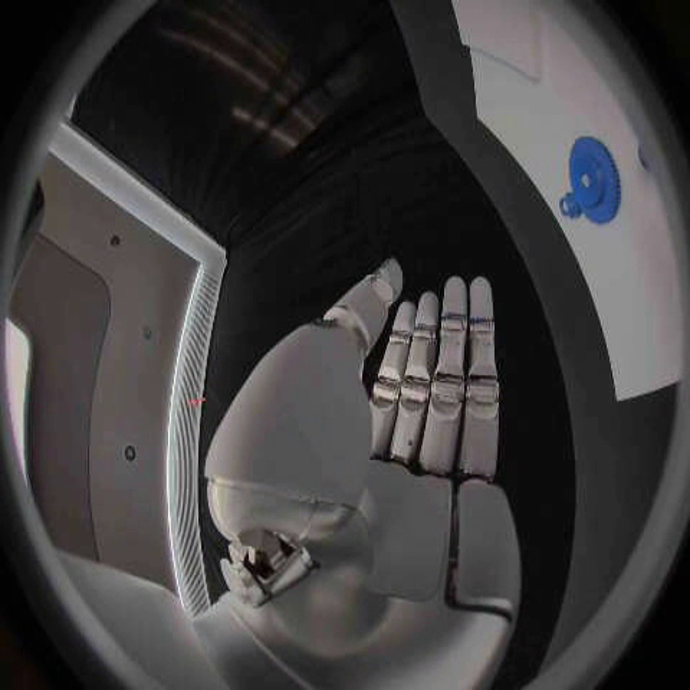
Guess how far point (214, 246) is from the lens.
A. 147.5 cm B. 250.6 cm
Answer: A. 147.5 cm
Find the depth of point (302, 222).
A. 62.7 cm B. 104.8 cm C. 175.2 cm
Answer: B. 104.8 cm
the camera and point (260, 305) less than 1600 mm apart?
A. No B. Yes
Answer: B. Yes
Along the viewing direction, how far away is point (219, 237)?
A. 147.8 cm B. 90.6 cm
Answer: A. 147.8 cm
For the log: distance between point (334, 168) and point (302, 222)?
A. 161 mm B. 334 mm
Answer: B. 334 mm
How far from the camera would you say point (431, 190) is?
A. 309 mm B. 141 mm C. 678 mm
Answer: C. 678 mm
